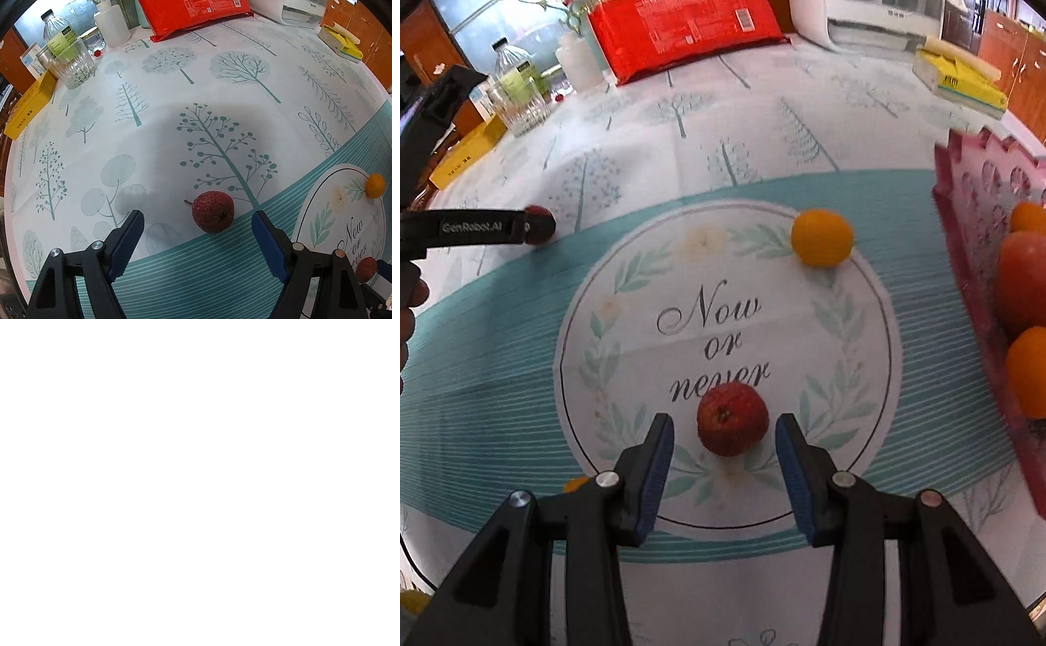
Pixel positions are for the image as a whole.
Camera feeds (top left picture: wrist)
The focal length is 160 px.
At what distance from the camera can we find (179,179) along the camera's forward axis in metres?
0.145

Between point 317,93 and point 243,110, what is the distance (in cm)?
13.8

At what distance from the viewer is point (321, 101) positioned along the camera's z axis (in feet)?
0.567

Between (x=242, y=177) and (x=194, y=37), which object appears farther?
(x=194, y=37)

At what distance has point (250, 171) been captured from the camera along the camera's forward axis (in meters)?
0.143

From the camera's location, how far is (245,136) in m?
0.157

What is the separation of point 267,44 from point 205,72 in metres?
0.162

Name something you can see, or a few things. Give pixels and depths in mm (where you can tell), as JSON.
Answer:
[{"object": "red pack", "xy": [191, 9]}, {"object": "tumbler", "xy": [73, 66]}, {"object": "red fruit", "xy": [213, 211], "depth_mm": 106}]

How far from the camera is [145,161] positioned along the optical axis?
0.509 ft

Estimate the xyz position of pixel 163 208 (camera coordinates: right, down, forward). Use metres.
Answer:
(-0.029, 0.043, 0.136)

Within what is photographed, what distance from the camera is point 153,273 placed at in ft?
0.374

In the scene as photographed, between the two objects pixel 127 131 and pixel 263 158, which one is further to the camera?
pixel 127 131

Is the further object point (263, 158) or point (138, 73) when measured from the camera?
point (138, 73)

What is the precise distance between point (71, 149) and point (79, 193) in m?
0.069

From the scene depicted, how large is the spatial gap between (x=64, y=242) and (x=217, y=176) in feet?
0.631

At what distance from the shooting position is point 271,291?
9.9cm

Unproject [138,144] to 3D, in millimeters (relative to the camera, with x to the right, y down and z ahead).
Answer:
(-60, -16, 163)

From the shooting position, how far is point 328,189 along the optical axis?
129mm
